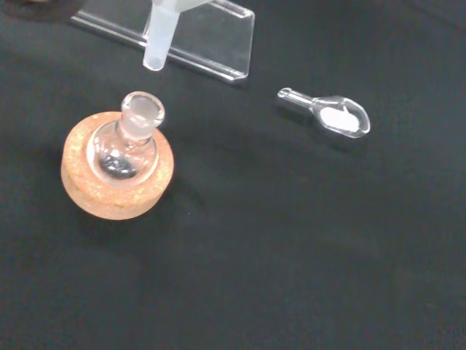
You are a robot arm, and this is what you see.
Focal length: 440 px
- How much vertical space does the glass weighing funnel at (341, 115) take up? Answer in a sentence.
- It's 1.8 centimeters tall.
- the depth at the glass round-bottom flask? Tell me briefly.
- About 31.3 centimeters from the camera.
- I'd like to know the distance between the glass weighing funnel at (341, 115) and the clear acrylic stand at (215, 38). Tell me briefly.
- Roughly 15.5 centimeters in a straight line.
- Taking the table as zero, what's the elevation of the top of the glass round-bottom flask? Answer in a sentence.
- Its top is 8.8 centimeters up.
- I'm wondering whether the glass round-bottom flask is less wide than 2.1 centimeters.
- No.
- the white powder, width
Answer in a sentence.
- My estimate is 1.9 centimeters.
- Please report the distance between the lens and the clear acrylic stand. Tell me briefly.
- About 45.8 centimeters.
